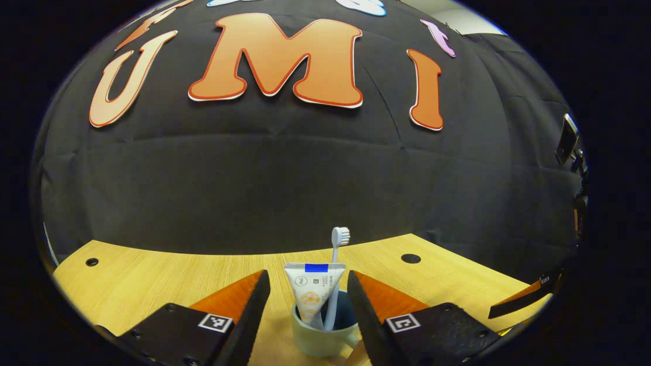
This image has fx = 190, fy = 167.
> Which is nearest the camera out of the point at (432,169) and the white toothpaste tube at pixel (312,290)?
The white toothpaste tube at pixel (312,290)
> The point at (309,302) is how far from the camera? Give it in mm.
128 millimetres
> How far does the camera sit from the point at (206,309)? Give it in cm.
6.4 centimetres
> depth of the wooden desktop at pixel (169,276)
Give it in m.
0.253 metres
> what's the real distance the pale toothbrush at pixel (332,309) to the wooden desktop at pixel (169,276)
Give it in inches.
15.0 inches
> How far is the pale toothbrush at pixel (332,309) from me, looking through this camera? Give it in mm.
146 millimetres
